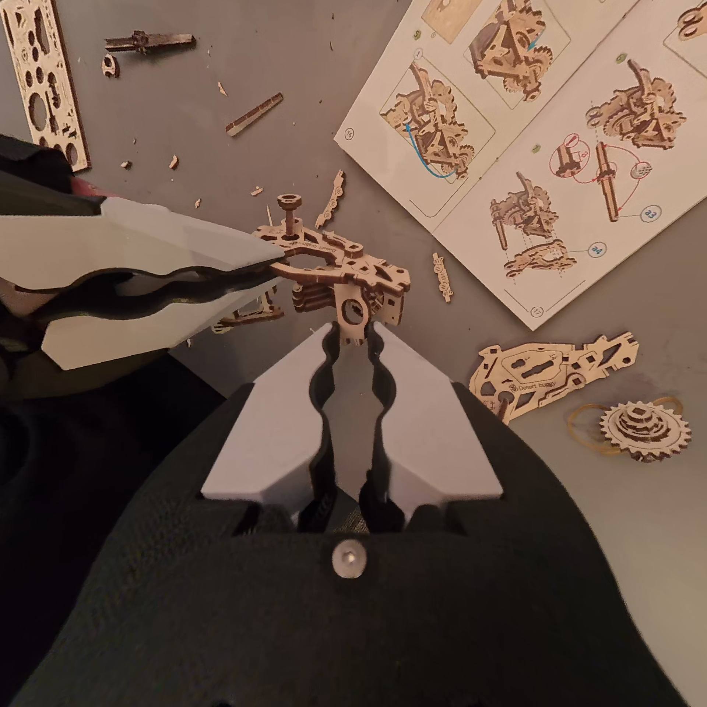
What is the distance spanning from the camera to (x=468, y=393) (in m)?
0.091

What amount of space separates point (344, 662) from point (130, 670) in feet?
0.090

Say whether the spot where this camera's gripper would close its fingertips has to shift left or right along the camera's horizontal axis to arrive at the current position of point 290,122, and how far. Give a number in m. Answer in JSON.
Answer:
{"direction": "left", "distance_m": 0.046}

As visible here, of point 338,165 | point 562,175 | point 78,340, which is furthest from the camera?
point 338,165

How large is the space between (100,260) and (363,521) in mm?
265

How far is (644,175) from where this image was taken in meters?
0.145

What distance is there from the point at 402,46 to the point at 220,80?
153mm

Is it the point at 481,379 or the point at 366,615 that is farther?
the point at 481,379

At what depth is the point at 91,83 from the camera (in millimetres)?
284

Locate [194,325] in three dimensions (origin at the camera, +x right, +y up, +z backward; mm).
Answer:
(-71, 13, -133)

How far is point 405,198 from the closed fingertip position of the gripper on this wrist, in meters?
0.096

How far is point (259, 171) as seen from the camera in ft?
0.769

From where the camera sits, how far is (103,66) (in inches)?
10.56

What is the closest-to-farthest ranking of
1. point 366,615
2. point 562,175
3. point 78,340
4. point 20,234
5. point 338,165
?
1. point 366,615
2. point 20,234
3. point 78,340
4. point 562,175
5. point 338,165

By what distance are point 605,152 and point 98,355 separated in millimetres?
257

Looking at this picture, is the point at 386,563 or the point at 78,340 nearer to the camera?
the point at 386,563

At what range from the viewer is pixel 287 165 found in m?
0.224

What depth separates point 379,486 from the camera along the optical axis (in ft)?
0.258

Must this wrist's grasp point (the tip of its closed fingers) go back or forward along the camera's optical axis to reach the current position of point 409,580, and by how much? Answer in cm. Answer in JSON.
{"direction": "back", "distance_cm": 10.6}

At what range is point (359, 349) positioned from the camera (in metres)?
0.234

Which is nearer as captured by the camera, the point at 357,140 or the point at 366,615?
the point at 366,615

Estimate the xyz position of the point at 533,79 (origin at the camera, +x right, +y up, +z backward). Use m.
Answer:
(0.093, 0.142, -0.153)

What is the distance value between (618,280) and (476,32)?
148mm

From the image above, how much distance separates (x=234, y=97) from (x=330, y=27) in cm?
8.6

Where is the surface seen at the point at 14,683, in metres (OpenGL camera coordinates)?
(-0.202, -0.197, -0.177)

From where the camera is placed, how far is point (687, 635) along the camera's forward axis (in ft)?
0.606

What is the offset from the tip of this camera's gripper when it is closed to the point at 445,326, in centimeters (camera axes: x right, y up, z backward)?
(6.3, 0.4, -5.1)
